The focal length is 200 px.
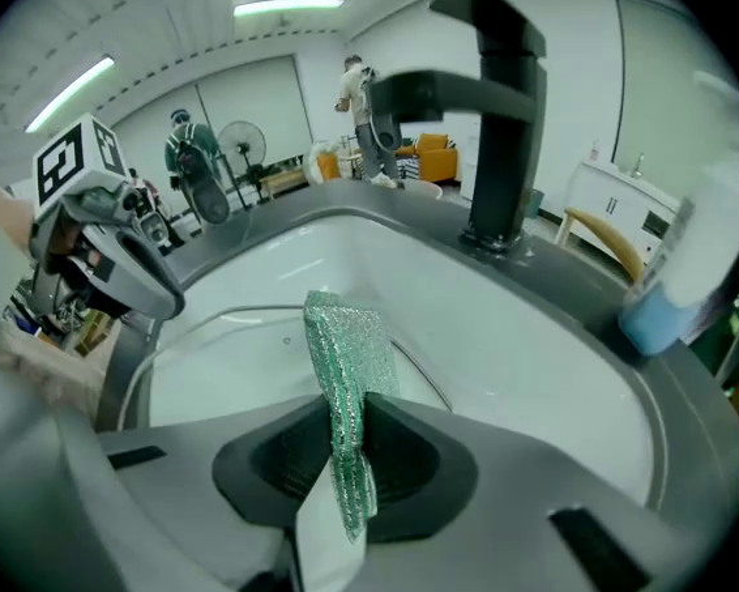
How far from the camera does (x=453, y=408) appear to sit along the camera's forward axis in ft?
0.644

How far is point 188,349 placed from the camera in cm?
19.9

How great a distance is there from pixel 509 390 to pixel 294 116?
4.348 metres

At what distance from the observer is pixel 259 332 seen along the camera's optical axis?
0.257 metres

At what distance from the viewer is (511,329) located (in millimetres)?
144

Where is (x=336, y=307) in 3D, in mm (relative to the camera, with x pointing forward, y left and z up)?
(116, 20, -7)

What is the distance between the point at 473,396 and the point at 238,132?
133.50 inches

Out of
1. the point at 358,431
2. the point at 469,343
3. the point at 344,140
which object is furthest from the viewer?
the point at 344,140

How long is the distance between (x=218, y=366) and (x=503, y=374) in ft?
1.078

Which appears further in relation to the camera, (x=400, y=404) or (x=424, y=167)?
(x=424, y=167)

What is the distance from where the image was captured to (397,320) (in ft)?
0.870

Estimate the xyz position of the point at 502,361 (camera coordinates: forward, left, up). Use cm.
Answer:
(15.4, -11.8, -5.7)

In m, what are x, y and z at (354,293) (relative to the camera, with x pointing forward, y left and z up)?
(0.312, 0.024, 0.004)

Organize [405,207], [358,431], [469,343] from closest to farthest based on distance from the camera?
1. [358,431]
2. [469,343]
3. [405,207]

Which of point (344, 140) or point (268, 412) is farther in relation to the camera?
point (344, 140)

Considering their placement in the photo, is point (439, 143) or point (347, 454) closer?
point (347, 454)

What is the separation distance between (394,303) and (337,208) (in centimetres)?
16.7

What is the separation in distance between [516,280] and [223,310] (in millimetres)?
339

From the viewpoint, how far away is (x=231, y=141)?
1898 mm

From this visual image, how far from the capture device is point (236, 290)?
246 mm

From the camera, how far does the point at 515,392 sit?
0.470 ft

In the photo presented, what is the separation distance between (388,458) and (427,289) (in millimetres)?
164

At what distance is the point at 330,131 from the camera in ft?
10.075
